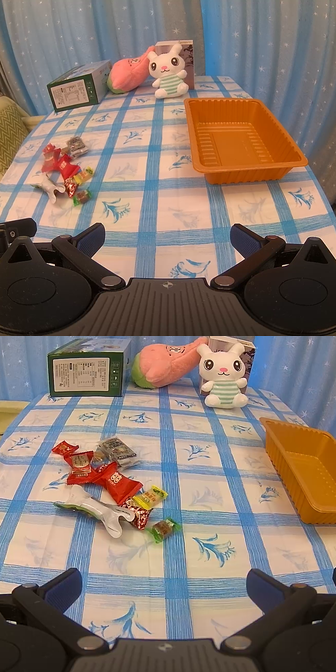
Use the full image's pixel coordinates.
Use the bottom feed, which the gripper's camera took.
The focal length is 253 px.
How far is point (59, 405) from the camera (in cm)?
56.8
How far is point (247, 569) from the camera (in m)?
0.318
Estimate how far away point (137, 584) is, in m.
0.288
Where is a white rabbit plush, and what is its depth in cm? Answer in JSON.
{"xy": [224, 377], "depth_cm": 58.0}
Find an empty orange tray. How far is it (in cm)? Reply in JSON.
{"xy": [323, 471], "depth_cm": 50.8}
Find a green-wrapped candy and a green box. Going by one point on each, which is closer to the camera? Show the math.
Green-wrapped candy: pixel (163, 529), depth ≈ 33.2 cm
Green box: pixel (87, 368), depth ≈ 55.7 cm
Compare the depths: 33.2 < 55.7
Answer: green-wrapped candy
